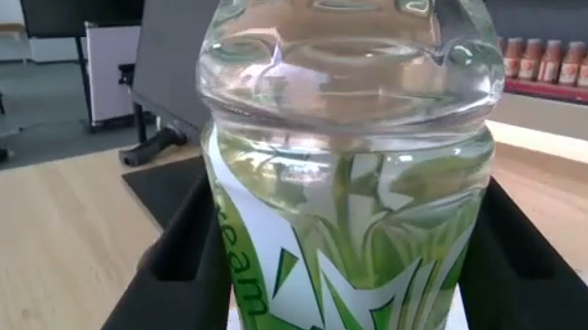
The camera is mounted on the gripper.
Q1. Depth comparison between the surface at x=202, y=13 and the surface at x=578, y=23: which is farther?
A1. The surface at x=578, y=23.

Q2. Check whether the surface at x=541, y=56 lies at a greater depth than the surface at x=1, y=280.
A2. Yep.

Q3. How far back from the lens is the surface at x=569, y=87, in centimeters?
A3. 154 cm.

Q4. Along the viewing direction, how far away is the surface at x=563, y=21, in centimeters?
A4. 165 cm.

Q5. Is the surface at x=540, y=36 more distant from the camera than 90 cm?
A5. Yep.

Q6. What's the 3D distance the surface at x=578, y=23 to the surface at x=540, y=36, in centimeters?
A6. 14 cm.

